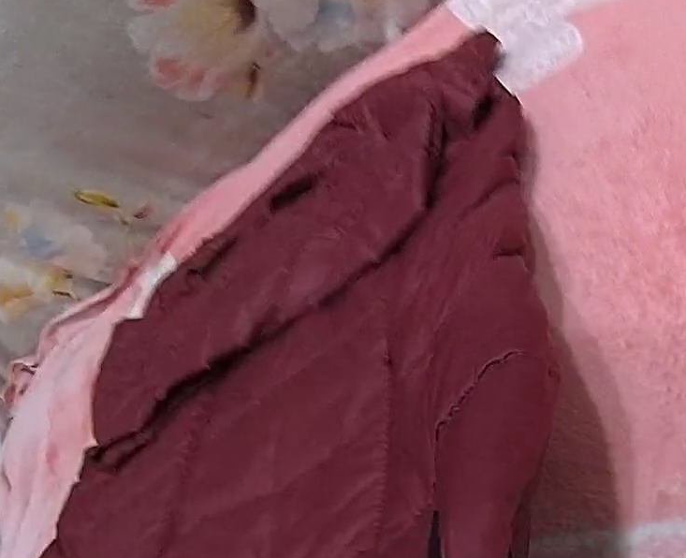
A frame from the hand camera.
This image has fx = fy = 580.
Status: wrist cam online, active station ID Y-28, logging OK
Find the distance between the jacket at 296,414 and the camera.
0.272 metres.
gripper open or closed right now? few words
Can't tell, no gripper visible
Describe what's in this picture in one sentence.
A maroon quilted garment, probably a jacket, lies on a pink fluffy blanket with white patches, with a grey floral fabric at the upper left.
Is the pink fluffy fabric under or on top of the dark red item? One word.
Under
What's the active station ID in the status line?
The active station ID is Y-28.
